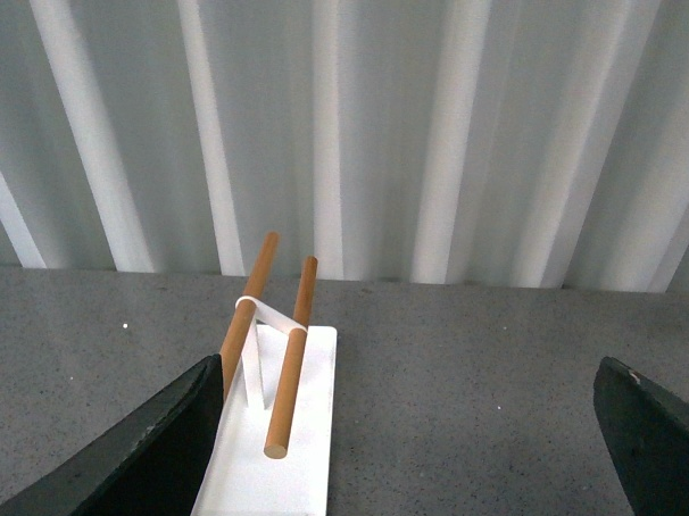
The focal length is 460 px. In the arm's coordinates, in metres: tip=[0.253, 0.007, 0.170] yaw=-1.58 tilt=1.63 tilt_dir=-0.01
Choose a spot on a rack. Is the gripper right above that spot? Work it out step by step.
Rack: pixel (267, 479)
Going straight down, the gripper lands: below the picture
Gap right in the picture ≈ -0.084 m
Gap up in the picture ≈ 0.191 m
Picture right, in the arm's axes = (cos(yaw), sin(yaw)) = (cos(-1.58), sin(-1.58)) = (-0.009, -1.000)
Picture up, in the arm's axes = (-sin(yaw), cos(yaw)) = (1.000, -0.009)
Move = gap right · picture right + gap up · picture up = -0.084 · (-0.009, -1.000) + 0.191 · (1.000, -0.009) = (0.192, 0.082) m
New position = tip + move = (0.253, 0.007) + (0.192, 0.082) = (0.445, 0.089) m
Length of the move = √(0.192² + 0.082²) = 0.209 m
Lined up (within 0.02 m)? 0.209 ≥ 0.02, so no
